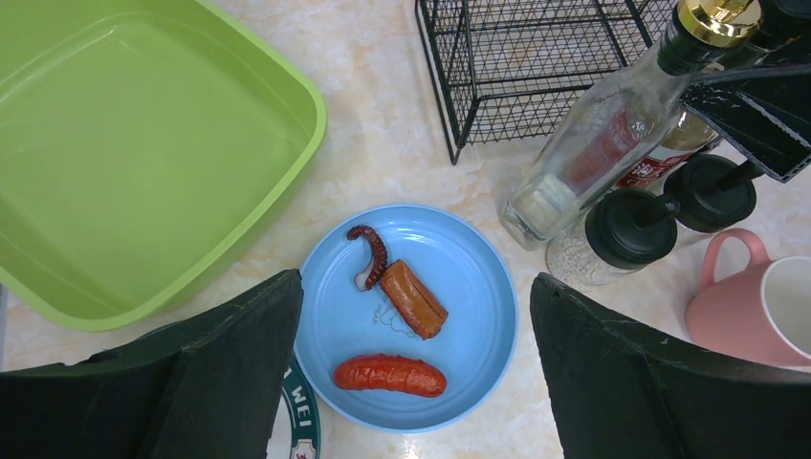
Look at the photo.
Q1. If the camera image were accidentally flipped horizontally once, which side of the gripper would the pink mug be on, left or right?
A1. left

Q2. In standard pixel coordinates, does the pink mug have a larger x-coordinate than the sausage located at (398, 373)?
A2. yes

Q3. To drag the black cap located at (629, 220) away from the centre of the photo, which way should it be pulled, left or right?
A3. right

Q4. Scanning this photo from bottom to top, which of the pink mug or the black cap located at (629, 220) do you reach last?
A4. the black cap

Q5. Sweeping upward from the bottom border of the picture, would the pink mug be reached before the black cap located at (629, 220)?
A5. yes

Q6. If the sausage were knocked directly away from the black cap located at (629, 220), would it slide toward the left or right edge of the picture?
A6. left

